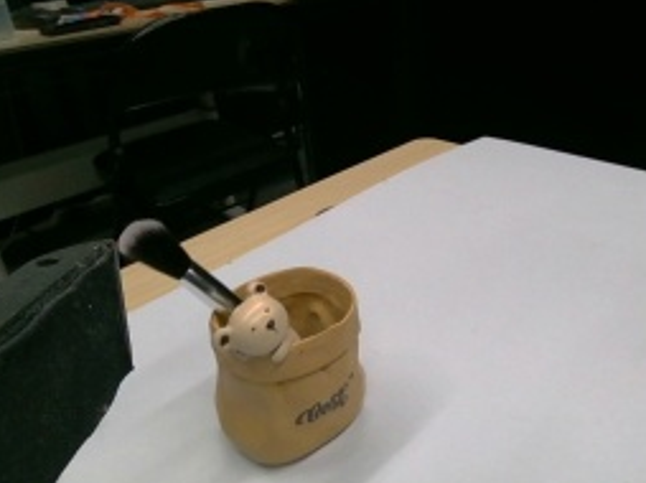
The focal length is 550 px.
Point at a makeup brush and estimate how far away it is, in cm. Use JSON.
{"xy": [151, 247], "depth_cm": 26.0}
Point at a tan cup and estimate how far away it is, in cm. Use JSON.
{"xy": [288, 402], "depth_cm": 27.2}
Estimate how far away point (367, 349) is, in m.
0.372
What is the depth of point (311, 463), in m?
0.294
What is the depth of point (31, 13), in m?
1.221
